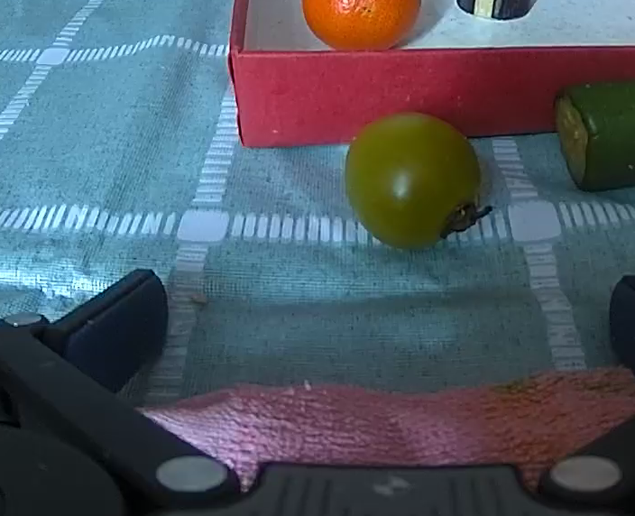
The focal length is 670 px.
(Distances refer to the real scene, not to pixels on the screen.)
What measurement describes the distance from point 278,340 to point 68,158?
102mm

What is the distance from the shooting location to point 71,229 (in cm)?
18.3

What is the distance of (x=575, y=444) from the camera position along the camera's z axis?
115 millimetres

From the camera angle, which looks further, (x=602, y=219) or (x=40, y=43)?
(x=40, y=43)

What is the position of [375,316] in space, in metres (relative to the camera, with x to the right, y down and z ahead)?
(0.014, 0.014, 0.160)

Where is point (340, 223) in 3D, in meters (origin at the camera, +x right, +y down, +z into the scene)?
(0.006, -0.009, 0.183)

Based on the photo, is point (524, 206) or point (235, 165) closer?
point (524, 206)

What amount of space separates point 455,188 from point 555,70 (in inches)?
2.40

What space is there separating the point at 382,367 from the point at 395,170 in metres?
0.046

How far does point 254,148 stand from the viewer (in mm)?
207

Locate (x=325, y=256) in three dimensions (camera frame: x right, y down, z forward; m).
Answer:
(0.002, 0.000, 0.174)

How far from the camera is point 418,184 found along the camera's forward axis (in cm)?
15.6

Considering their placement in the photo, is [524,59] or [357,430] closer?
[357,430]

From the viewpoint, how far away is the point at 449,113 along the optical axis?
0.198 metres

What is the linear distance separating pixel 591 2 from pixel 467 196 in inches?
7.19

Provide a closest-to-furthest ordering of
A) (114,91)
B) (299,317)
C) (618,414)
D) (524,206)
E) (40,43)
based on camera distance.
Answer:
1. (618,414)
2. (299,317)
3. (524,206)
4. (114,91)
5. (40,43)

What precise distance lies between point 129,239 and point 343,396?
8.0 cm

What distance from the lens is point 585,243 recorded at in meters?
0.171

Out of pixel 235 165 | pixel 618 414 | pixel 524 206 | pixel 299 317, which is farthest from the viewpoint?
pixel 235 165

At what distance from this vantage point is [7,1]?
1.006 ft

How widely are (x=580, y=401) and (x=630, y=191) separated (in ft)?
0.280

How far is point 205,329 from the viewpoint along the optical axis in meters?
0.159

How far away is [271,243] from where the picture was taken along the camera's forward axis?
0.179m
